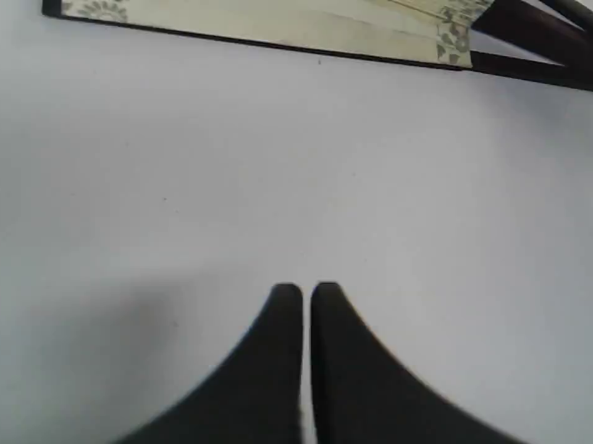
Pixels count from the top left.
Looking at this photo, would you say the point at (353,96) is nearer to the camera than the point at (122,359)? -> No.
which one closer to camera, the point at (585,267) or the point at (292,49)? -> The point at (292,49).
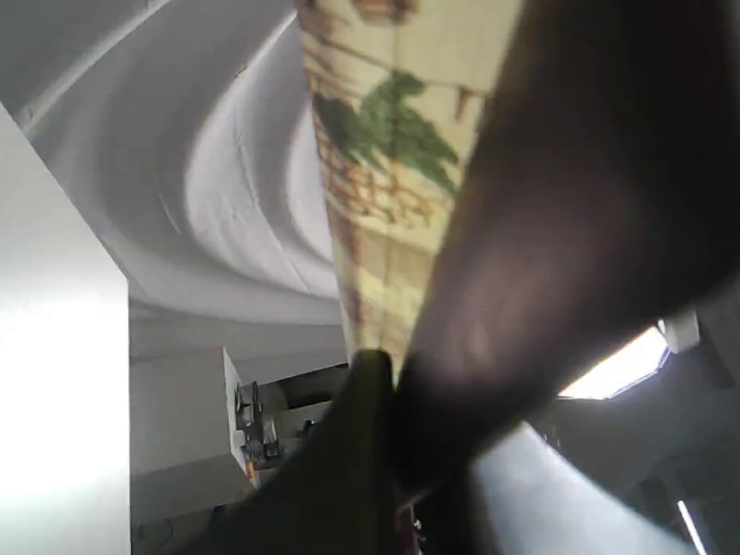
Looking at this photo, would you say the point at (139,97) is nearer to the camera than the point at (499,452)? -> No.
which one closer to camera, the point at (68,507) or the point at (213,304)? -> The point at (68,507).
